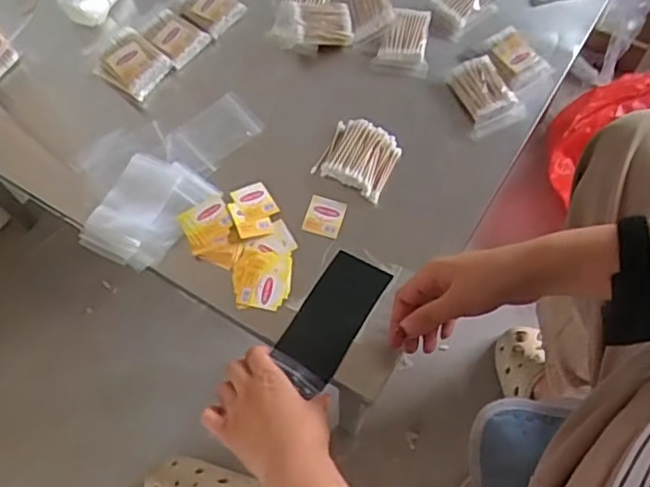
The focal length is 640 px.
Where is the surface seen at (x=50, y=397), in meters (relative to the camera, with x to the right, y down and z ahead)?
(-0.456, 0.255, 1.070)

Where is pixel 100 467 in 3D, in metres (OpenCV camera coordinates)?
(-0.363, 0.361, 1.039)

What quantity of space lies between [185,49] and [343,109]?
19.9cm

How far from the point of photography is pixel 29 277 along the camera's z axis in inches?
44.06

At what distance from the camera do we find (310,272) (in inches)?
26.13

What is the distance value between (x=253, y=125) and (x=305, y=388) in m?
0.30

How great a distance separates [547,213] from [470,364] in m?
0.32

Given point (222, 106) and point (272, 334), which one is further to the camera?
point (222, 106)

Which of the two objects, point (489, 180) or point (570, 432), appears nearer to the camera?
point (570, 432)

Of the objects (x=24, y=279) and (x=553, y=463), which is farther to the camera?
(x=24, y=279)

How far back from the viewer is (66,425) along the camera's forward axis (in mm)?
1061

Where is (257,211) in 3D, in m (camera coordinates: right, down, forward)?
(-0.072, -0.034, 0.680)

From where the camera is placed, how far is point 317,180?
69.2 centimetres

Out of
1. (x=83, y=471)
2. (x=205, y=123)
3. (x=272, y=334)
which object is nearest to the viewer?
(x=272, y=334)

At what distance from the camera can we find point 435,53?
0.74 m

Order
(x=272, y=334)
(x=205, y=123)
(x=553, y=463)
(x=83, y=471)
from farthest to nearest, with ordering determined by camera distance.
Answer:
1. (x=83, y=471)
2. (x=205, y=123)
3. (x=272, y=334)
4. (x=553, y=463)

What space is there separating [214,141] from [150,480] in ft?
1.75

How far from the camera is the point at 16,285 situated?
3.659 ft

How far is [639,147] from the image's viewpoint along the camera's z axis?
0.65 m

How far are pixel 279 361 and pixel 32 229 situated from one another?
0.72 meters

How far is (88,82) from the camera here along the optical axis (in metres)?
0.83

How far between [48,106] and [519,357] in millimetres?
767

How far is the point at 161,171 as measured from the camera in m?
0.70
